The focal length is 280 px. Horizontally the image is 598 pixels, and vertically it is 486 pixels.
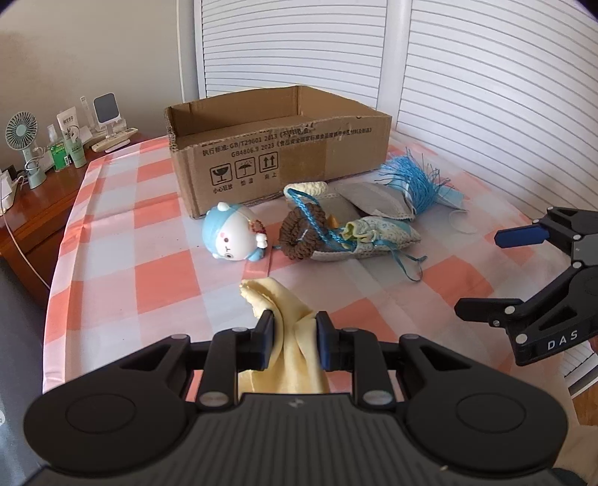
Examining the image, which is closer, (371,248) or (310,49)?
(371,248)

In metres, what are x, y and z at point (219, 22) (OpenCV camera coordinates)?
(-0.246, -0.733, 0.655)

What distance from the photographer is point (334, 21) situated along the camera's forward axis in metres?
0.469

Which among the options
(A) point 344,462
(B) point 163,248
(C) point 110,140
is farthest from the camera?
(C) point 110,140

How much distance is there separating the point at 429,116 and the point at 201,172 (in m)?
0.444

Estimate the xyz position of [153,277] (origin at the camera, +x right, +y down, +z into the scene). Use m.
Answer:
(-0.118, 0.024, 0.209)

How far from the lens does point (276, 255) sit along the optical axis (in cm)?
23.0

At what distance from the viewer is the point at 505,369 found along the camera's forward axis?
0.144m

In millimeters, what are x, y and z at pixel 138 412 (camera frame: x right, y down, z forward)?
(-35, 36, 47)

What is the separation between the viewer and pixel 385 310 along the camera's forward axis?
0.614 feet

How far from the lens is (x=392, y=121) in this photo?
502mm

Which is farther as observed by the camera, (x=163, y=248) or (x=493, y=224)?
(x=493, y=224)

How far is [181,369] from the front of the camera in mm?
75

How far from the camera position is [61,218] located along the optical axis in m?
0.414

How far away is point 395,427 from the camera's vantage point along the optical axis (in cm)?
4.7

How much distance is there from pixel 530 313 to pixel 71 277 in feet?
1.152

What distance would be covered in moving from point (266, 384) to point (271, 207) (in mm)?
187

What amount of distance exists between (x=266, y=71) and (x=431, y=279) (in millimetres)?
732

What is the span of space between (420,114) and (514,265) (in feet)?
1.212

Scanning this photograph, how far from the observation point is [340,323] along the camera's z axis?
0.594 ft

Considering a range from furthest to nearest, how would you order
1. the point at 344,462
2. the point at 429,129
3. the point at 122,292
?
1. the point at 429,129
2. the point at 122,292
3. the point at 344,462

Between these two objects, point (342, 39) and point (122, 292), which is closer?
point (122, 292)

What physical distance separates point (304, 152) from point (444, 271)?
0.175 meters
